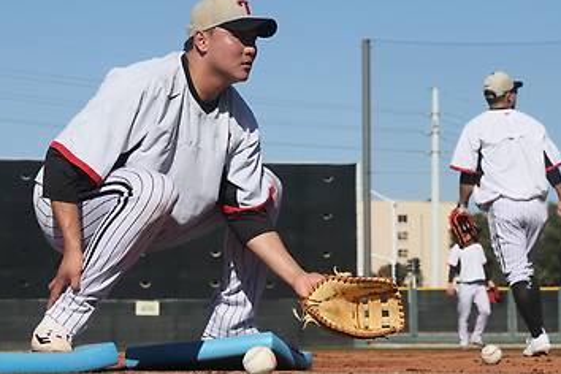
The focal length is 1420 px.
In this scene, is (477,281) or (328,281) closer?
(328,281)

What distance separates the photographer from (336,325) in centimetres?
642

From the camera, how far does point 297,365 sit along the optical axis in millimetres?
7183

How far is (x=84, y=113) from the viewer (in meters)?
6.56

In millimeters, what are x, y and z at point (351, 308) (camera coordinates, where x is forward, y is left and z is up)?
(6492, -318, -548)

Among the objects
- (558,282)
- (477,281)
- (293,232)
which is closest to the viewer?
(477,281)

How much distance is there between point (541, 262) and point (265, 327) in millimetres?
53808

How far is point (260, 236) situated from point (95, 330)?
15.4 m

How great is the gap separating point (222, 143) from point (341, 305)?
1.01 m

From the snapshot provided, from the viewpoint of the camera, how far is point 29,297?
70.9 feet

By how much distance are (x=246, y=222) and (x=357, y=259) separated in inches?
606

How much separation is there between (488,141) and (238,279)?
9.01ft

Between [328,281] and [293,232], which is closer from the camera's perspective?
[328,281]

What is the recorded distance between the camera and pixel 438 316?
77.4 feet

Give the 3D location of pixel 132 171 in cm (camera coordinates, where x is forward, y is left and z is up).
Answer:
(656, 68, 7)

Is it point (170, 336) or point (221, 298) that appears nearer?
point (221, 298)

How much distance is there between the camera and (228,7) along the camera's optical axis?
685cm

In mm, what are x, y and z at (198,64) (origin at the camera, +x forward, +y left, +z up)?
(6837, 393, 591)

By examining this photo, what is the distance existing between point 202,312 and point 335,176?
2.97 metres

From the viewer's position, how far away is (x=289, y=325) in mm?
22084

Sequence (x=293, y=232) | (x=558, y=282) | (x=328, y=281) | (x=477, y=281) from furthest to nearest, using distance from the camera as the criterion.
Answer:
(x=558, y=282)
(x=293, y=232)
(x=477, y=281)
(x=328, y=281)

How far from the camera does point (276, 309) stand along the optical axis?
21957 millimetres

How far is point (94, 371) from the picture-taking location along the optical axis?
6.55 meters
